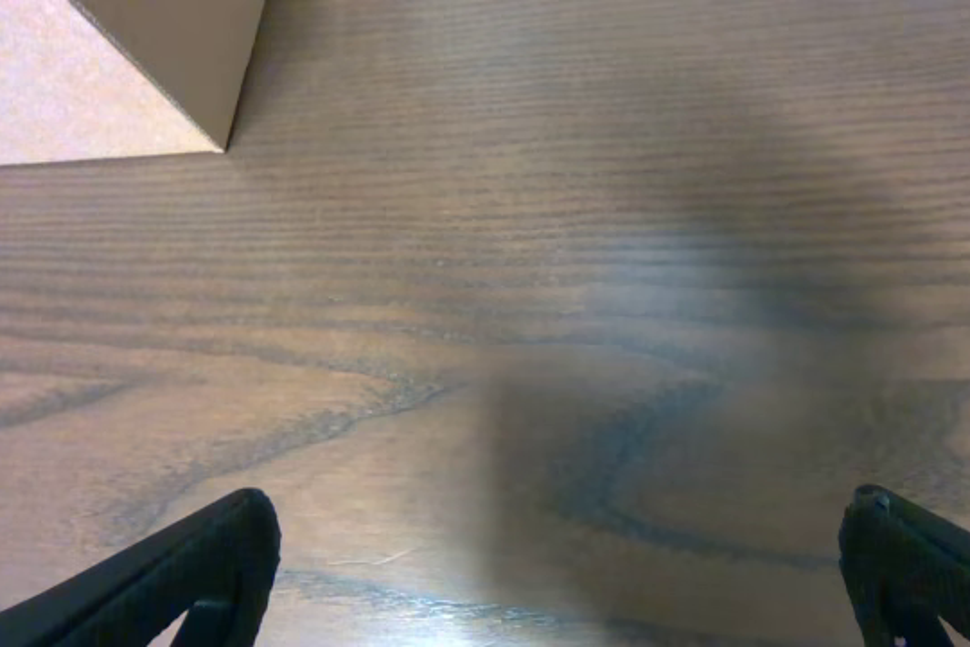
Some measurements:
Fingertips: closer than 30 centimetres to the box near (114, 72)?
Answer: Yep
